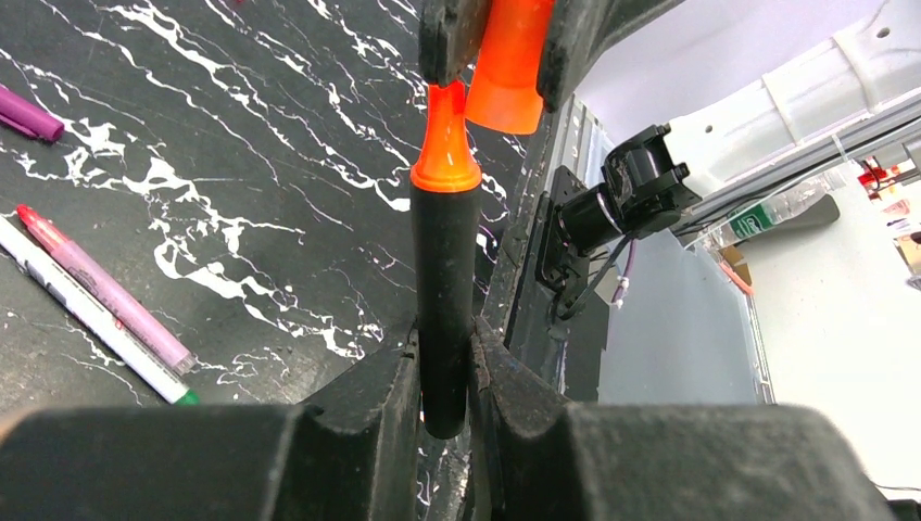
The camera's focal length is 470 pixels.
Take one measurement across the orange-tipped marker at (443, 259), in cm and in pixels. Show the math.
Actual span ≈ 1.4 cm
Edge pixels: (415, 259), (474, 259)
Apparent span = 474 - 415 = 59 px
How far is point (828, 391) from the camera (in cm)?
205.8
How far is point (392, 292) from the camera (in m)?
0.343
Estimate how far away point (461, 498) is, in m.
0.312
